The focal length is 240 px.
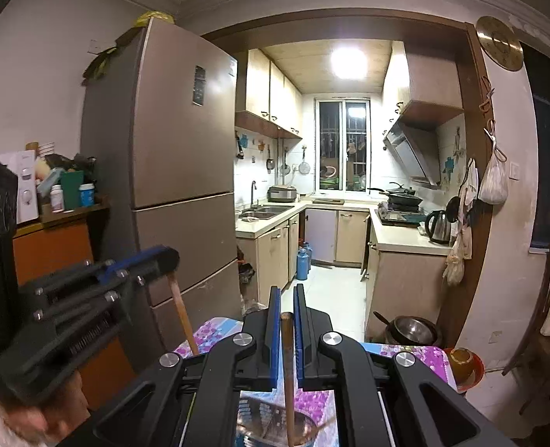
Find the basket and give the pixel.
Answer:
(274, 430)

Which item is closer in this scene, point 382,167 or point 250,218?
point 250,218

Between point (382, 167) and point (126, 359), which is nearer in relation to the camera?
point (126, 359)

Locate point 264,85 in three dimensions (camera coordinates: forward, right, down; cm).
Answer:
(188.8, -10.8, -122.7)

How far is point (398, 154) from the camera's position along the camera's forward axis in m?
2.505

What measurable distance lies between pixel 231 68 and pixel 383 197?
2.655 m

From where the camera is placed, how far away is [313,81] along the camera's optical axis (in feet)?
8.530

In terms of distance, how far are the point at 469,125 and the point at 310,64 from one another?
1.743 meters

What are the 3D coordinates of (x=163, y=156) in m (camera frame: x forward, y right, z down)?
(0.747, -0.388, -0.232)

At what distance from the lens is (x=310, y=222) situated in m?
2.986

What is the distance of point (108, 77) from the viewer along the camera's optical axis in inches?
26.75

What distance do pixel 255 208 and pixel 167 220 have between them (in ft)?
5.853

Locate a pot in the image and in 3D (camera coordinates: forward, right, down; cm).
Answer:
[412, 329], at (126.2, 89.2, 68.9)

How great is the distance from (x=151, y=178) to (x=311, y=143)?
9.359ft

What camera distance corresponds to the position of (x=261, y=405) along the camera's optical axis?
315mm

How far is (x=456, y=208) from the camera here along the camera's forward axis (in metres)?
1.025

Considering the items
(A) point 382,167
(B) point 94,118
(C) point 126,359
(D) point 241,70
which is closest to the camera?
(B) point 94,118

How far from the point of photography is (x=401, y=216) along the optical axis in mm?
1776

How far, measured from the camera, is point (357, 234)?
277.4 centimetres

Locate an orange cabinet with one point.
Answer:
(52, 251)

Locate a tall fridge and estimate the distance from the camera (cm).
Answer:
(177, 181), 82.1 cm
